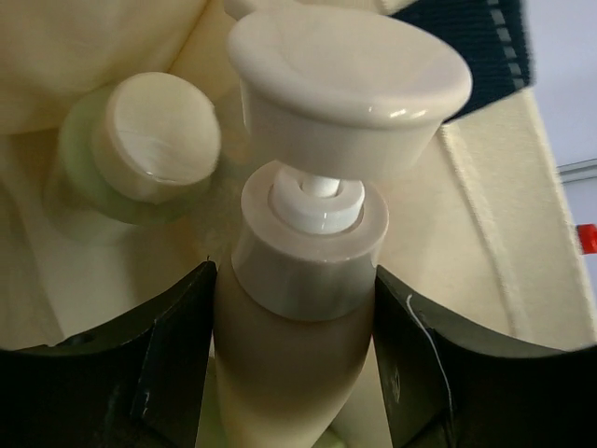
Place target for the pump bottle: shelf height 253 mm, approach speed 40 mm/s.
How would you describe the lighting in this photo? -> Dim, with a yellowish tint
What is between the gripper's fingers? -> A pale pump bottle
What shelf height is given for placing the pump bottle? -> 253 mm
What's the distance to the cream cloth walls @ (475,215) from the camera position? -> 11.9 centimetres
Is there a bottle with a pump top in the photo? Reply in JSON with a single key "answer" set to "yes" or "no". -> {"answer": "yes"}
